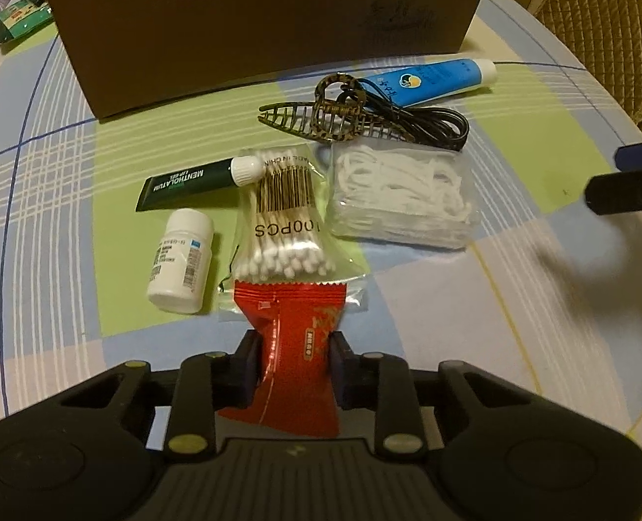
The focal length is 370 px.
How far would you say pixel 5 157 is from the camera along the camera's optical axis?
8.01 inches

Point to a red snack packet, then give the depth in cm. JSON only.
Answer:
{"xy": [291, 336], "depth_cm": 14.2}

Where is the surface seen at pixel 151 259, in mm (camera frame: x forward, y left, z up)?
(188, 93, 0)

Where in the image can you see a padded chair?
(613,26)

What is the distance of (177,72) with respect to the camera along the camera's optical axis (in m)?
0.222

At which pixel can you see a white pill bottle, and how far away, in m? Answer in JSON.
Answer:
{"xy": [180, 262], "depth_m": 0.161}

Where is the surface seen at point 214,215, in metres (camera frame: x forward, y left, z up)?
(0.204, 0.061, 0.026)

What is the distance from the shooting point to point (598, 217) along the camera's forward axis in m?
0.245

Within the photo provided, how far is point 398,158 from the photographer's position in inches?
8.07

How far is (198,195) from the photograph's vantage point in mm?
208

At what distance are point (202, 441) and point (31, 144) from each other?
0.922 ft

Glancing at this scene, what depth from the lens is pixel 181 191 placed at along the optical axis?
0.191 metres

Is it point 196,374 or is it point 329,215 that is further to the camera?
point 329,215

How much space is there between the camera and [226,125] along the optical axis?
0.238 metres

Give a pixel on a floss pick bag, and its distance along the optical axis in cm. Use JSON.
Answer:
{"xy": [401, 200], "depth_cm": 19.4}

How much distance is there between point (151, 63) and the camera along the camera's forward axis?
20.5 centimetres

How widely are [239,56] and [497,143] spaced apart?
0.211 metres

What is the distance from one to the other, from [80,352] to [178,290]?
71mm

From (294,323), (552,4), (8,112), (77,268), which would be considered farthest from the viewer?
(552,4)

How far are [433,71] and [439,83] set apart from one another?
15mm

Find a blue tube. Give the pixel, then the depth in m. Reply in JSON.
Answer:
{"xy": [431, 80], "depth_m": 0.266}

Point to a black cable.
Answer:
(426, 127)

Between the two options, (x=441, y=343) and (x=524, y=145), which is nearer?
(x=441, y=343)
